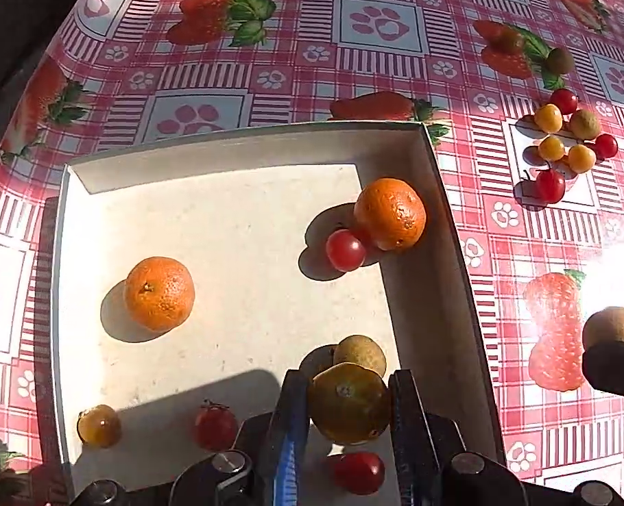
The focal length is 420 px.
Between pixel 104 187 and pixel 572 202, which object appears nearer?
pixel 104 187

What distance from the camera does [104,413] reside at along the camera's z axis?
0.603ft

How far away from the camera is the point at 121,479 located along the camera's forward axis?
0.609 feet

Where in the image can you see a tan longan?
(359, 355)

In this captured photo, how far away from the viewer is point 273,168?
0.254 meters

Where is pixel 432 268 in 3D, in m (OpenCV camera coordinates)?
(0.069, 0.009, 0.235)

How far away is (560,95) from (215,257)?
282mm

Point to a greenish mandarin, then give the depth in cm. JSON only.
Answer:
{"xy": [349, 401], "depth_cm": 10.9}

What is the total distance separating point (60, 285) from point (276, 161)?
0.143 metres

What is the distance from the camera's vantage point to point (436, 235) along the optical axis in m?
0.229

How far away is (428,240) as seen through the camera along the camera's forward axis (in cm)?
23.9

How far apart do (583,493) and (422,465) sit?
34 mm

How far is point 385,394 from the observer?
112mm

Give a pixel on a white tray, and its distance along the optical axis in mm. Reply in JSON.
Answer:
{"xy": [236, 149], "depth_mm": 236}

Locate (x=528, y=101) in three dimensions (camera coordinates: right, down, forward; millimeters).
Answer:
(170, -124, 291)

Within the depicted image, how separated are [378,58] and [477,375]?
0.234 meters

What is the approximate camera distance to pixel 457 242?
0.681 feet

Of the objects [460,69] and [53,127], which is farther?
[460,69]

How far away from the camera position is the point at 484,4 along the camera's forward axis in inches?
13.14

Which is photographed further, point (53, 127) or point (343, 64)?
point (343, 64)
